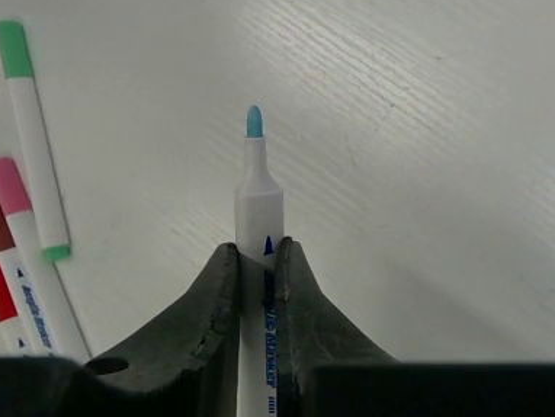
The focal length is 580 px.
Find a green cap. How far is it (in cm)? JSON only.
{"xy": [9, 31], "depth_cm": 28.2}
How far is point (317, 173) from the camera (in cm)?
23.5
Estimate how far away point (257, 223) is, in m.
0.138
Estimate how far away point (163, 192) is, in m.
0.258
